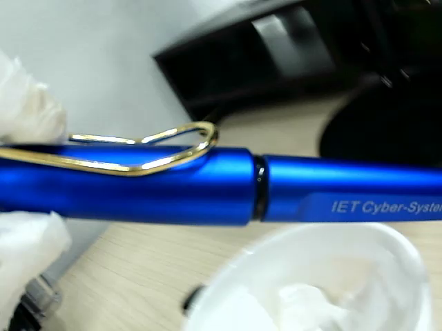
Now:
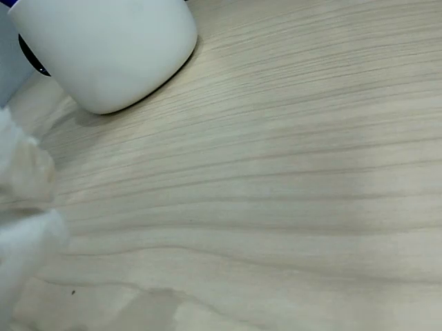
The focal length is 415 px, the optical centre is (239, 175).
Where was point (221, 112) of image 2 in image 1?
out of view
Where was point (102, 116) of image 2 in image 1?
out of view
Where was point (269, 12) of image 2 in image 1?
out of view
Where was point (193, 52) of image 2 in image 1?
out of view
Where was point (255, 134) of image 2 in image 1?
out of view
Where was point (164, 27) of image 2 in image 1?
out of view
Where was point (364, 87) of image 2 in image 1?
out of view
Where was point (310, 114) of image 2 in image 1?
out of view
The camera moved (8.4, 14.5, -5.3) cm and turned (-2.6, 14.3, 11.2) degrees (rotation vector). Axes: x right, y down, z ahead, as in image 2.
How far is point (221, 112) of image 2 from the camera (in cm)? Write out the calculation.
Same point in image 1: out of view, so can't triangulate
Depth ≈ 15.2 cm
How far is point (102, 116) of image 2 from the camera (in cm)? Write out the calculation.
Same point in image 1: out of view, so can't triangulate
Depth ≈ 21.1 cm
